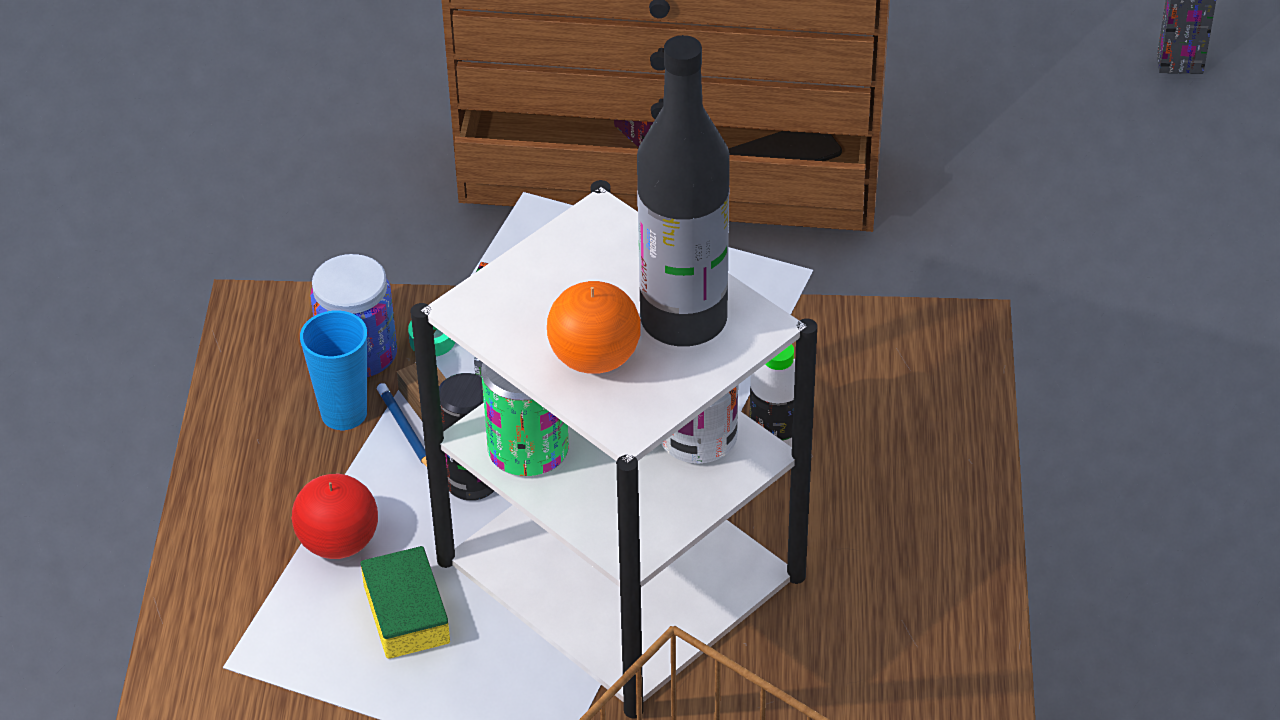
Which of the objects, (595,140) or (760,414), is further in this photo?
(595,140)

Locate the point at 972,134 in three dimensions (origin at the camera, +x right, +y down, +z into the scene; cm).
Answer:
(49.0, -33.2, 405.7)

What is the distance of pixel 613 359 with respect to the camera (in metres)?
2.308

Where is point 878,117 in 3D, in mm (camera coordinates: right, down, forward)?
(326, -331, 3761)

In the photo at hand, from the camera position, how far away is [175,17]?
426.9cm

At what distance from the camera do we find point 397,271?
152.54 inches

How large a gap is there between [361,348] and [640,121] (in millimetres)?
1234

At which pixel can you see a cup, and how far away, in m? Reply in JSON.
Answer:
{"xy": [337, 366], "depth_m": 2.688}

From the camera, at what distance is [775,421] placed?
8.887ft

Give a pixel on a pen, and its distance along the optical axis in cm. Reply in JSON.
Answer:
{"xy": [402, 422], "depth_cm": 275.8}

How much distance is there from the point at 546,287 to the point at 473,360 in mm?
428

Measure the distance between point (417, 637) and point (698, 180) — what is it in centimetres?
57.6

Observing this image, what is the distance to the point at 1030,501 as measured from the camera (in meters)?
3.565

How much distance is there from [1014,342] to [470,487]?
1285 mm

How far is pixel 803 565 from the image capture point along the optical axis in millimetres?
2605

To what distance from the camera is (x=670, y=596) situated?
8.538 feet

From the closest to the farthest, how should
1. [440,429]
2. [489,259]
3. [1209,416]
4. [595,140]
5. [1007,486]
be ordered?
[440,429] < [1007,486] < [489,259] < [1209,416] < [595,140]

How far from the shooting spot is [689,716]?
2518mm

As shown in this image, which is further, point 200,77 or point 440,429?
point 200,77
